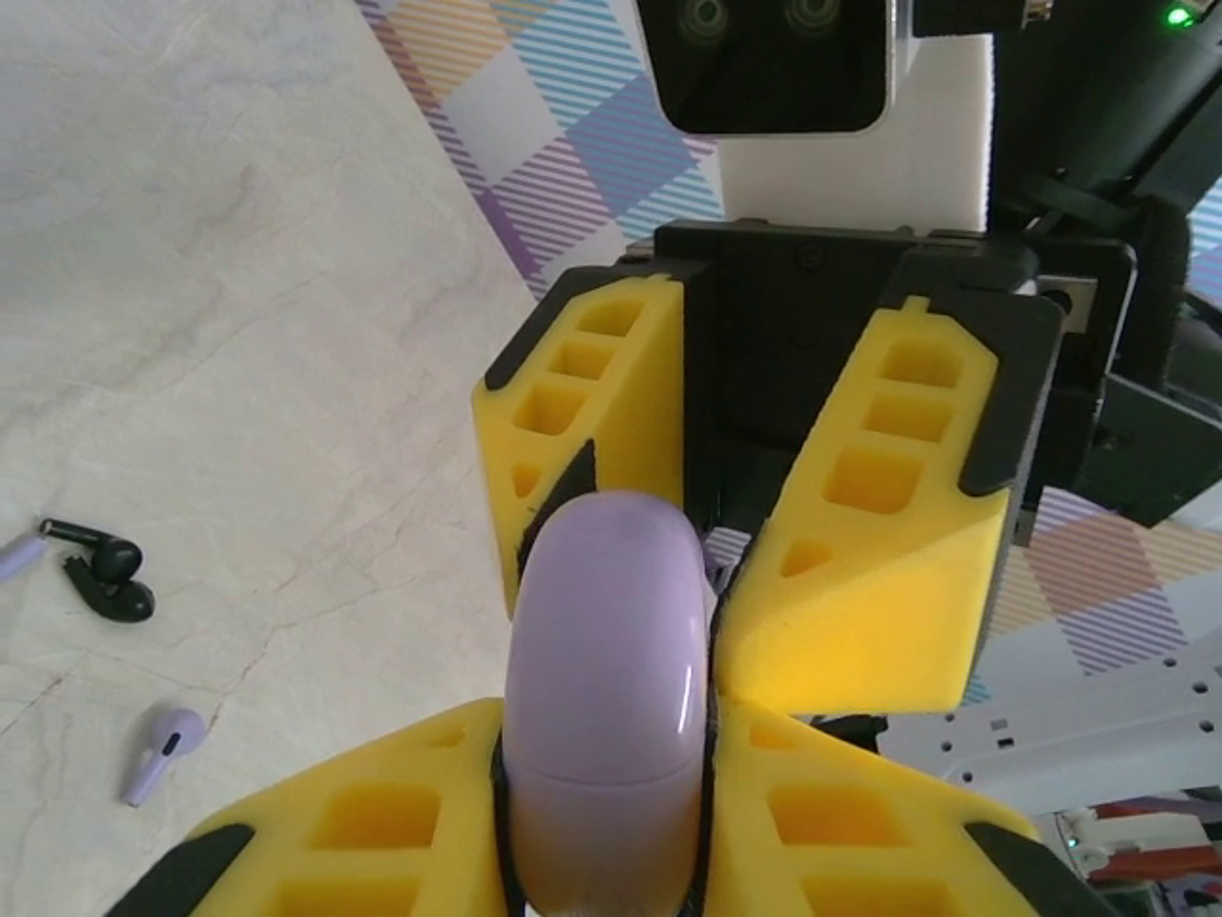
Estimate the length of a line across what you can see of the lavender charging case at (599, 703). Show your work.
Real size ≈ 1.9 cm
Endpoints: (505, 700), (706, 708)
Size in pixels = √((706 - 505)² + (708 - 700)²) = 201 px
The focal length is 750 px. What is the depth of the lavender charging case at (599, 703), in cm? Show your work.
Depth = focal length × real size / size in pixels = 750 × 1.9 / 201 = 7.1 cm
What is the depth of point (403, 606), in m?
0.378
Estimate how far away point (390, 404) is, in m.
0.436
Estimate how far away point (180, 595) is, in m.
0.285
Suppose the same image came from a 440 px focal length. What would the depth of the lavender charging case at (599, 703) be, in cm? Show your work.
Depth = focal length × real size / size in pixels = 440 × 1.9 / 201 = 4.2 cm
